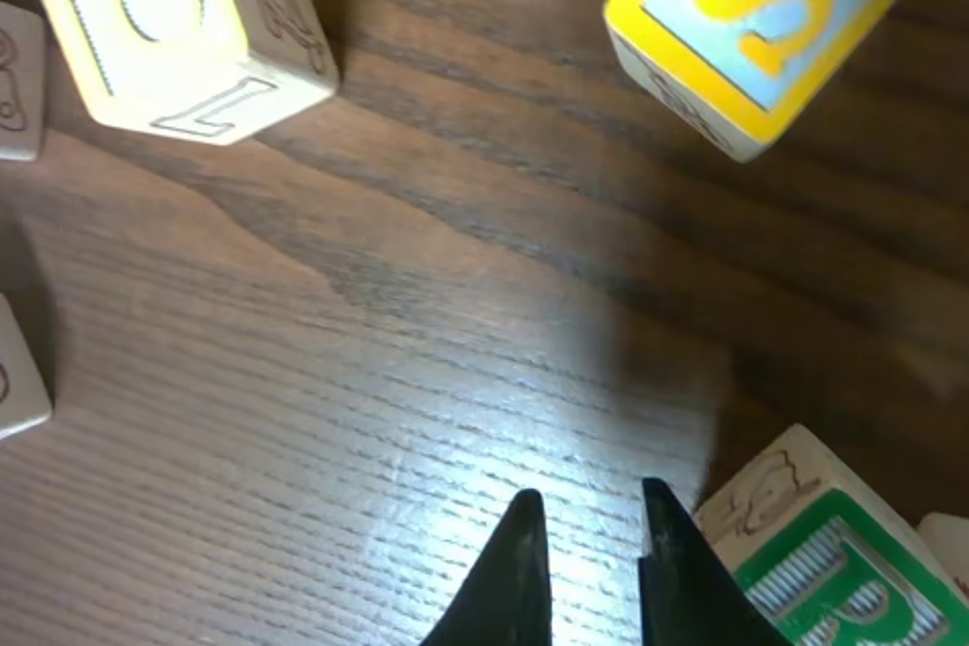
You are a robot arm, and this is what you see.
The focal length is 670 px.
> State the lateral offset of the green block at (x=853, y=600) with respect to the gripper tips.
Right: 0.040 m.
